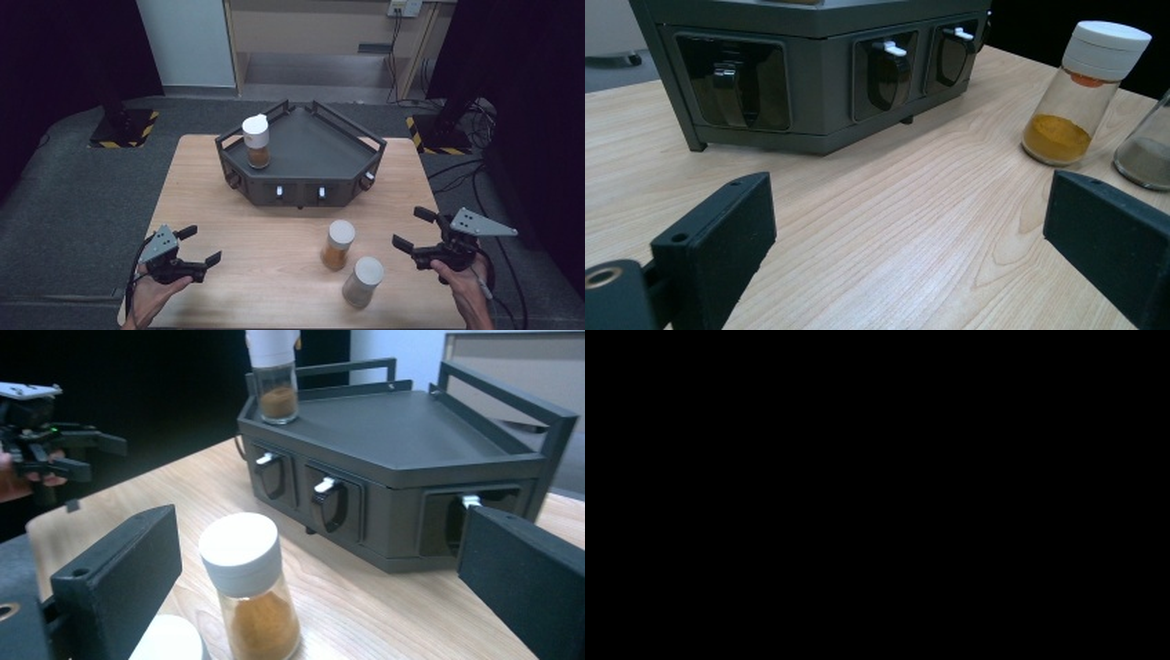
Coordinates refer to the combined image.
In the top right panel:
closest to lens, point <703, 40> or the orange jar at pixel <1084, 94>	point <703, 40>
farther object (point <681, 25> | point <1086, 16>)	point <1086, 16>
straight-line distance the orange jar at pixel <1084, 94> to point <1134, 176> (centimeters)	12.5
